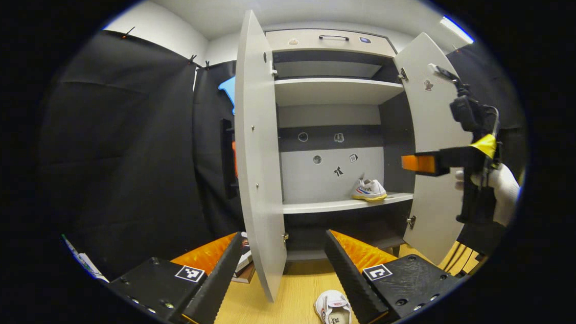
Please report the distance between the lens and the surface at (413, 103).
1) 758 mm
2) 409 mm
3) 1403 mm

2)

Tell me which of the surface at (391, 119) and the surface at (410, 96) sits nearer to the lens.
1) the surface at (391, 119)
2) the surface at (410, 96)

2)

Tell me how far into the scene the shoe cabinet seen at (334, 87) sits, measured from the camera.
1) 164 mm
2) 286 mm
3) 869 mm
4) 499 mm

4)

